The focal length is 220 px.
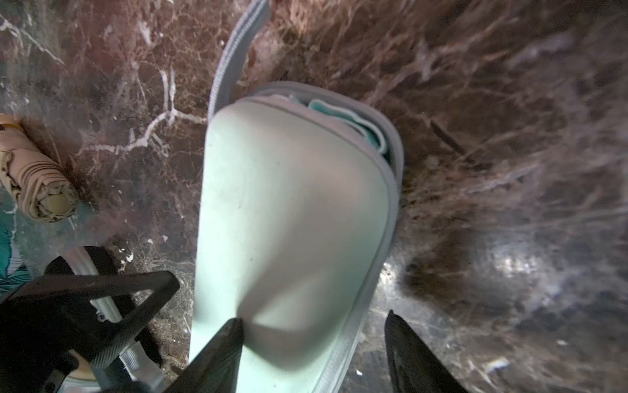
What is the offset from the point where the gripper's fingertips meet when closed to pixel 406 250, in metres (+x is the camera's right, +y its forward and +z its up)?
(0.044, 0.009, 0.029)

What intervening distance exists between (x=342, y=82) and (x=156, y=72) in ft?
0.44

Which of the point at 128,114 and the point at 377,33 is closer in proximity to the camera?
the point at 377,33

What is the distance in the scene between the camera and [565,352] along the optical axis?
3.36 inches

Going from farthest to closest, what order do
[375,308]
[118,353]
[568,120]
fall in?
1. [118,353]
2. [375,308]
3. [568,120]

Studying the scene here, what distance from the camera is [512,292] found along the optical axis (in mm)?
89

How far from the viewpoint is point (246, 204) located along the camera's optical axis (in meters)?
0.08

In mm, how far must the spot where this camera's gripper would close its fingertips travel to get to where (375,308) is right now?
42

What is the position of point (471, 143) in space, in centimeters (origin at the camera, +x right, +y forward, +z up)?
(6.1, 8.3, 2.1)

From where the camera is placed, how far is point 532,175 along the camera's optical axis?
78 millimetres

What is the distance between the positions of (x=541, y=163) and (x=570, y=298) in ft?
0.16

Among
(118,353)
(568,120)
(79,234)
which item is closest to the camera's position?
(568,120)

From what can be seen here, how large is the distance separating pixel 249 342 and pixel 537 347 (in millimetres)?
118

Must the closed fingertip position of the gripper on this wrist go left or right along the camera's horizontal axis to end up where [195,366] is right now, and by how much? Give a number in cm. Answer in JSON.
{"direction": "left", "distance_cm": 3.5}

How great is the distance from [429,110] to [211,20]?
0.12 metres

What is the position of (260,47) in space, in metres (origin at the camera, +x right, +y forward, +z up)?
(-0.025, 0.111, 0.073)

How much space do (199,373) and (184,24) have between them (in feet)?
0.54

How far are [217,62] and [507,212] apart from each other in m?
0.16

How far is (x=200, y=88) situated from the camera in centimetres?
13.7

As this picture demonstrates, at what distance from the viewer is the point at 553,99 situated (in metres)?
0.07

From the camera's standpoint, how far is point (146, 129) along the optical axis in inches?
6.80

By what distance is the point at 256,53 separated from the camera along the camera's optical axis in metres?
0.11

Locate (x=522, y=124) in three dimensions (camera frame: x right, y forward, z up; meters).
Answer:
(0.073, 0.076, 0.025)

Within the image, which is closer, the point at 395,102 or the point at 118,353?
the point at 395,102

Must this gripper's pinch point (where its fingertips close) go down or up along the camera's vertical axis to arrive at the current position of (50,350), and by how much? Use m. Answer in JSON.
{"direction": "down", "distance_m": 0.024}

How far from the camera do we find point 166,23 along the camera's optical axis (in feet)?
0.45
